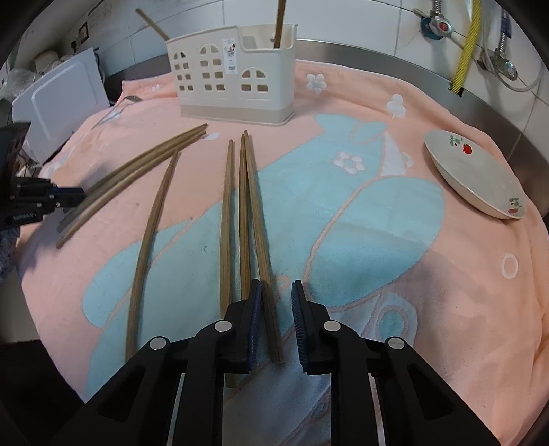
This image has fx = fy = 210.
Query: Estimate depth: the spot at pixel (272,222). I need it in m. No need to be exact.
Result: The depth is 0.16 m.
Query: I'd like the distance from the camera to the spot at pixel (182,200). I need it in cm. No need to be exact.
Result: The camera is 18 cm from the spot at pixel (182,200).
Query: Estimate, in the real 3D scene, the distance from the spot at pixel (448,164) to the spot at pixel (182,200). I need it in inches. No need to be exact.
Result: About 13 in apart.
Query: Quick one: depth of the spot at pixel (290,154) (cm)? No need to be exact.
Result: It's about 22 cm away.
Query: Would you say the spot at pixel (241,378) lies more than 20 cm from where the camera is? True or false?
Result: False
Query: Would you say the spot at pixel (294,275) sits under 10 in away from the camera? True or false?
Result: True
